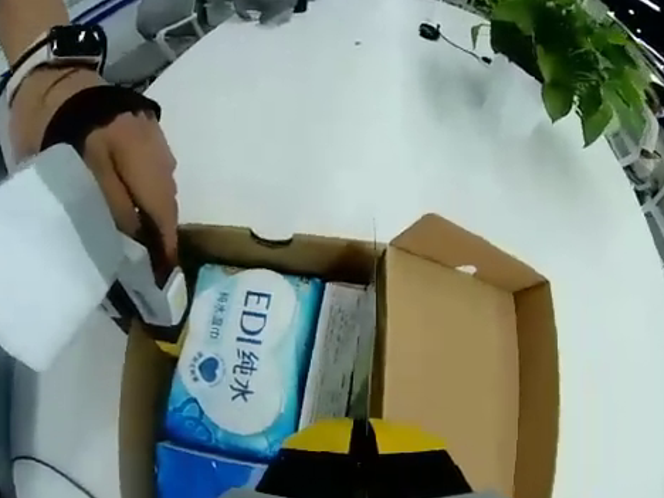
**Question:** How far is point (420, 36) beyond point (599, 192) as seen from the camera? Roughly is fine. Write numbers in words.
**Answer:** eight inches

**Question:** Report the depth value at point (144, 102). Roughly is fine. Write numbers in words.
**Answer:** five inches

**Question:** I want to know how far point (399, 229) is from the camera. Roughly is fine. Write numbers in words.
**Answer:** twelve inches

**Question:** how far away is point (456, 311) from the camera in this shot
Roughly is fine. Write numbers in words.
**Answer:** eight inches

